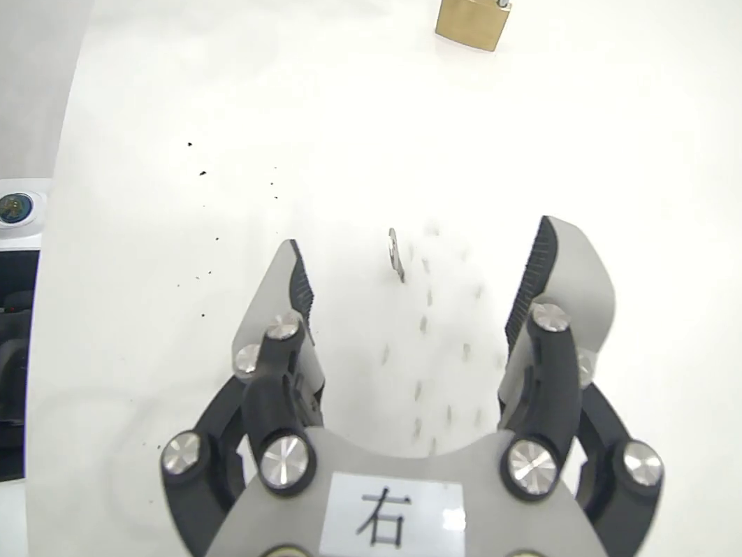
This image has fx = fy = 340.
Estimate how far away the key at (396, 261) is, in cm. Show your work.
True size ≈ 2.7 cm
Edges: (389, 229), (400, 279)
Size in the image = √((400 − 389)² + (279 − 229)²) = 51 px
Distance from the camera = focal length × true size / size in the image = 340 × 2.7 / 51 = 18.0 cm
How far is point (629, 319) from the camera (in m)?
0.18
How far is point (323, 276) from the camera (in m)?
0.17
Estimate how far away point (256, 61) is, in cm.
21.3
